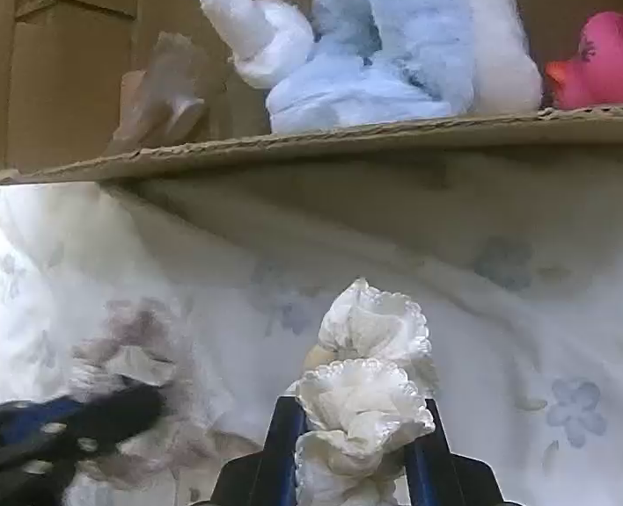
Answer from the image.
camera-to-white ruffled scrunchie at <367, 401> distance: 104 mm
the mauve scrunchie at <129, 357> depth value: 196 mm
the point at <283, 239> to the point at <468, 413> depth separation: 45 mm
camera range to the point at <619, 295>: 156 mm
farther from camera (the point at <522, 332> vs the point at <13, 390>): The point at <13, 390>
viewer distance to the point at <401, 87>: 163 mm
